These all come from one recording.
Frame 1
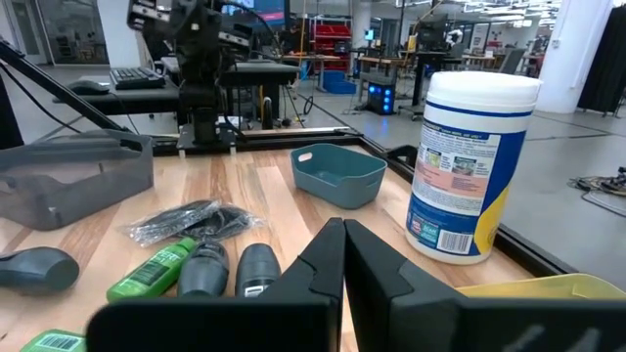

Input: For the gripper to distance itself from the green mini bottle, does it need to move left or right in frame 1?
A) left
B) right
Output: B
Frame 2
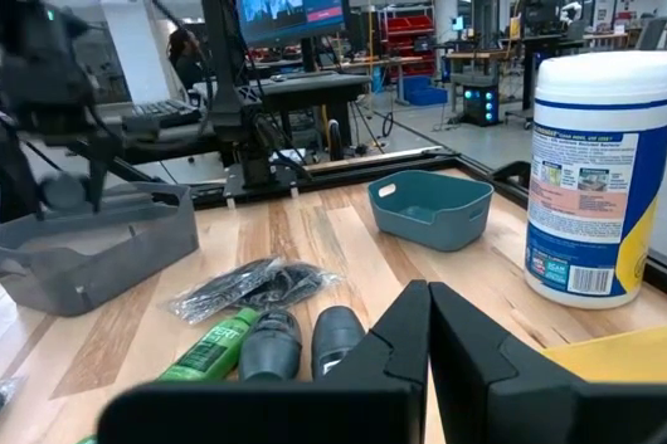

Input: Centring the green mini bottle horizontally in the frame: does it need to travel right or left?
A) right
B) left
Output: A
